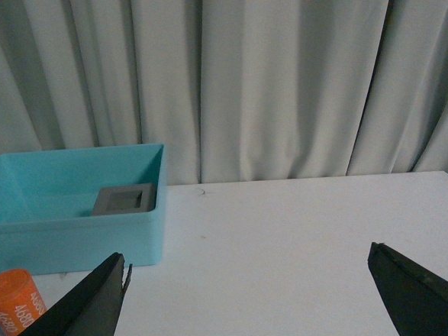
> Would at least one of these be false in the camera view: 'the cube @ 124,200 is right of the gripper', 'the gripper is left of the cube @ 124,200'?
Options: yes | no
yes
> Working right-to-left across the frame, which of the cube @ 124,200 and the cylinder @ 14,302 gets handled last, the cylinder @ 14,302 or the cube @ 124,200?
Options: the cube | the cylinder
the cylinder
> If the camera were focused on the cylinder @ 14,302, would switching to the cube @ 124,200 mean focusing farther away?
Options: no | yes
yes
